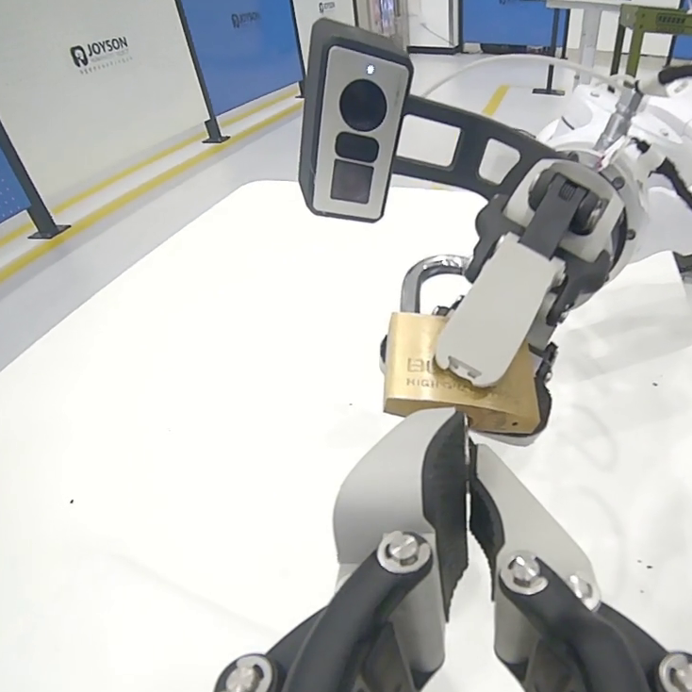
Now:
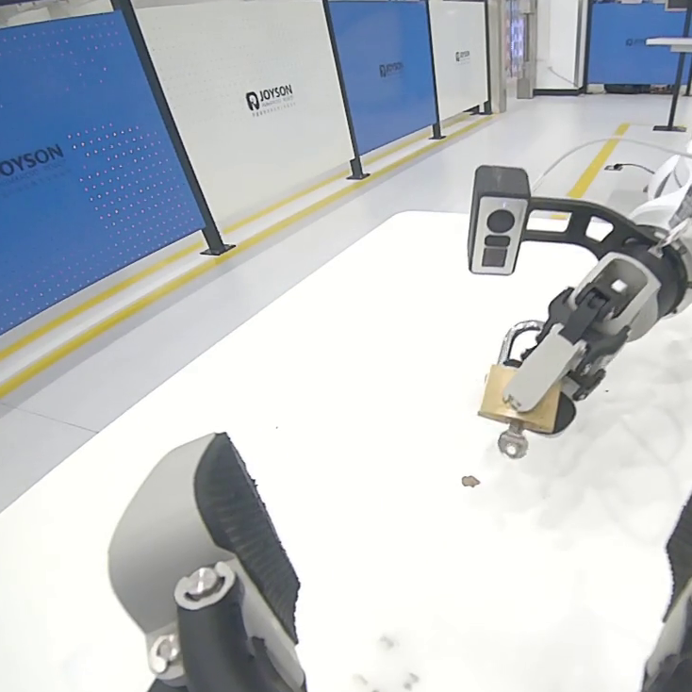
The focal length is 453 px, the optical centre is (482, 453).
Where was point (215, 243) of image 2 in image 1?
[45, 225]
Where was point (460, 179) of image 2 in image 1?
hidden
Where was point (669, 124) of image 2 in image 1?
[548, 88]
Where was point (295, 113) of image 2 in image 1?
[132, 69]
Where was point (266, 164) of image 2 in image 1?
[101, 128]
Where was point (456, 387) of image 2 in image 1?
[318, 410]
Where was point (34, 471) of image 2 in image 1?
out of view
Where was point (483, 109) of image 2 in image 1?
hidden
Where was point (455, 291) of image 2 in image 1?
[316, 278]
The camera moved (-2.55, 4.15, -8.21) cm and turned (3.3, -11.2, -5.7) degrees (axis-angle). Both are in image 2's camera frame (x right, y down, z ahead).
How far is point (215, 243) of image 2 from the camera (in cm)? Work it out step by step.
In image 1: (45, 225)
Lens distortion: too large to triangulate
Depth ≈ 227.3 cm
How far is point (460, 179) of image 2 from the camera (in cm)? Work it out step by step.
In image 1: hidden, so can't triangulate
Depth ≈ 313.4 cm
